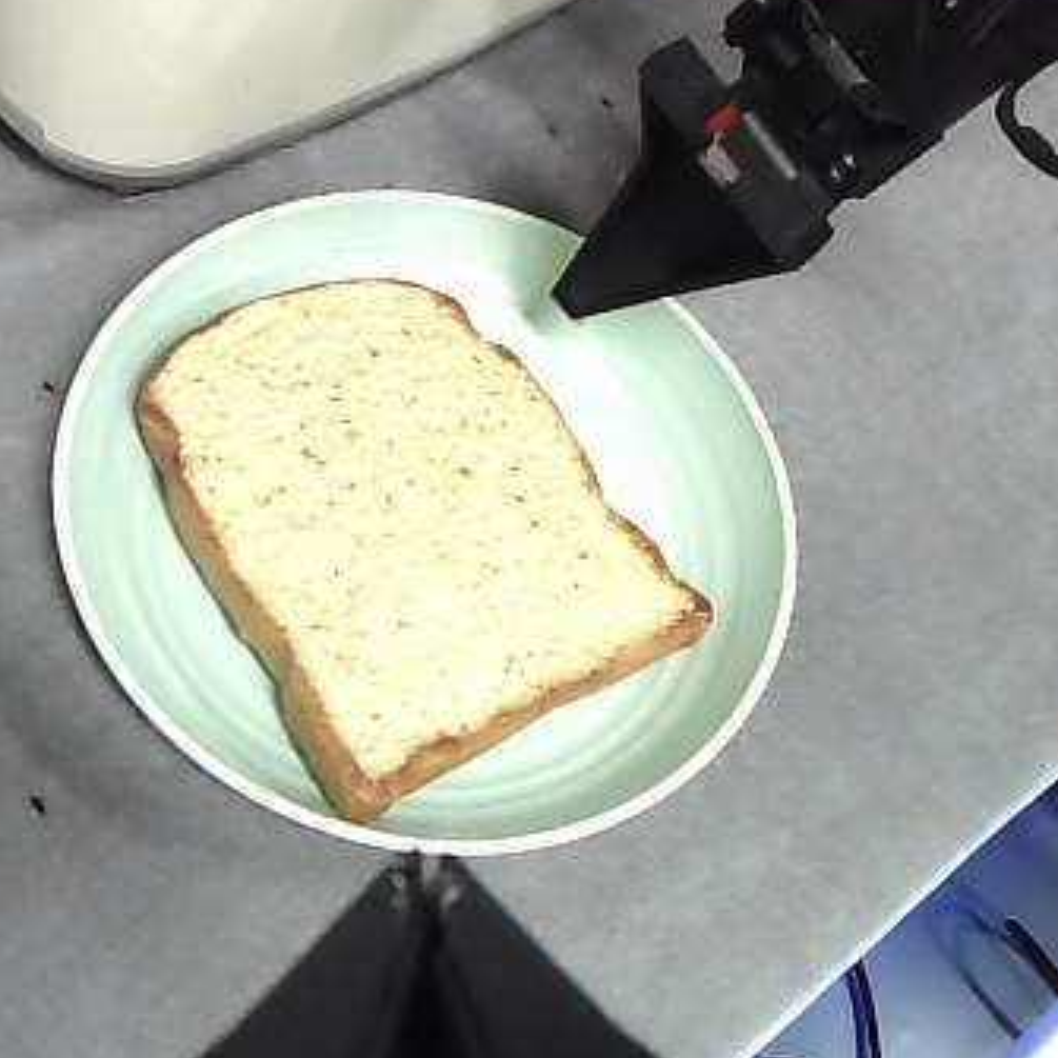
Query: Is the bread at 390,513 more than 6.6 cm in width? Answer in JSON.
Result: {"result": true}
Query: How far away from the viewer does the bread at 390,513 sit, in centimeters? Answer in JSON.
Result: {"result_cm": 37.8}
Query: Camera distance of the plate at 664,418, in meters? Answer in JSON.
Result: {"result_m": 0.418}
